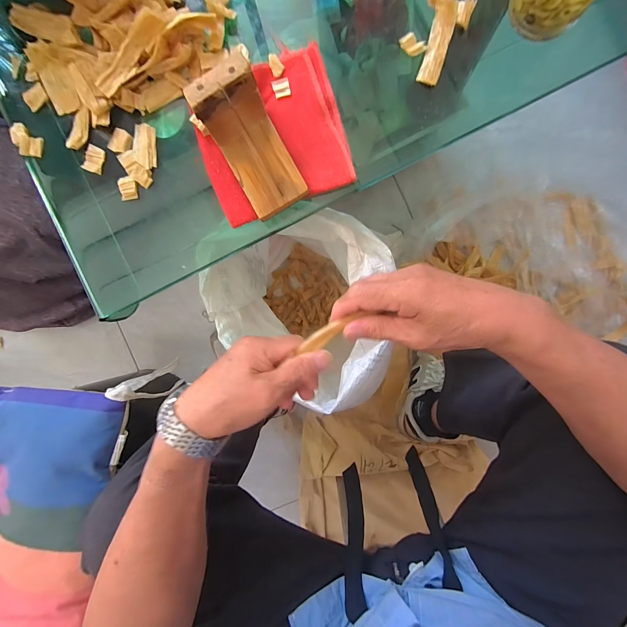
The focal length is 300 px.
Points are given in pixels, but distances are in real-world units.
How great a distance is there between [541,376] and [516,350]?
0.108 feet

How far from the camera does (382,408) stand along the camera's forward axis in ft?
2.405

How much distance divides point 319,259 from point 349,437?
41.0 centimetres

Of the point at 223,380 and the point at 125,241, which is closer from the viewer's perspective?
the point at 223,380

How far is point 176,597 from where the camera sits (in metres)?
0.253

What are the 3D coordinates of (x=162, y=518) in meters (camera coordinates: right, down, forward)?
(-0.117, 0.159, 0.236)

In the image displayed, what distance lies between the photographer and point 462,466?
0.700m

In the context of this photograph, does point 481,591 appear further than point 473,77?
No

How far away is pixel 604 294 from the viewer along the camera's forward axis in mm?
666

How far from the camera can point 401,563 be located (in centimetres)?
36.7

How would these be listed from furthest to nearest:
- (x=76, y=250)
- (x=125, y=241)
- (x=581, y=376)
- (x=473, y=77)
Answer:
(x=473, y=77)
(x=125, y=241)
(x=76, y=250)
(x=581, y=376)

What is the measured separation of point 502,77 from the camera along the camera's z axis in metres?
0.676

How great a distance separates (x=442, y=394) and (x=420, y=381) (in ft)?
0.280

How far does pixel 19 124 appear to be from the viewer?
35.6cm

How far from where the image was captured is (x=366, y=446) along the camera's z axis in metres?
0.670

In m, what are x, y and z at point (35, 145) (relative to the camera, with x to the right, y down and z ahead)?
(-0.327, -0.197, 0.359)

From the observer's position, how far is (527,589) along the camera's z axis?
323 mm

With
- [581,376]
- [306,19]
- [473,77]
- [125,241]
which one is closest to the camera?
[581,376]

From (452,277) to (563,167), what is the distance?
751 millimetres

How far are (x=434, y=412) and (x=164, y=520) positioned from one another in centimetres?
50.5

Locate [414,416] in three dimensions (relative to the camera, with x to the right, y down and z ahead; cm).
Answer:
(21.7, 22.1, 65.3)

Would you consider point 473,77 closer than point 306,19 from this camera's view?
No

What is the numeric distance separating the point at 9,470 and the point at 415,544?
0.514m
